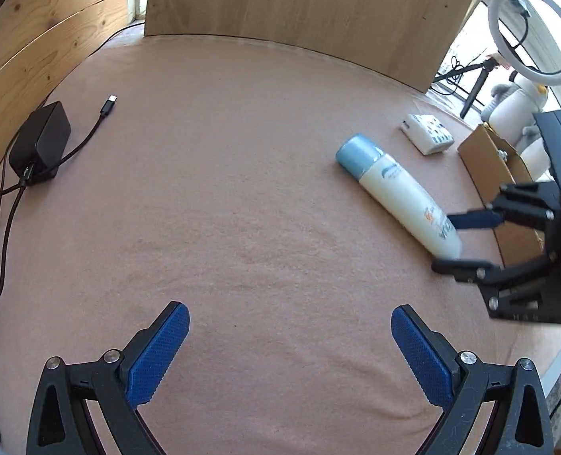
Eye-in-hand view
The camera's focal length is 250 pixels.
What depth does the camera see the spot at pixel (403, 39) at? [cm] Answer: Roughly 33.1 cm
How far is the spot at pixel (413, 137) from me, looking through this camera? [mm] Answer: Roughly 281 mm
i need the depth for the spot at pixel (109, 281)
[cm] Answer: Roughly 13.3 cm
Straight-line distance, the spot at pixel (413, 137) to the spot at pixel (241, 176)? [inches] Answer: Roughly 9.4 in
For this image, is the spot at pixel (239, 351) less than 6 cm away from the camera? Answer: No
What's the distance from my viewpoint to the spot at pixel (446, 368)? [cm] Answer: Roughly 5.7 cm
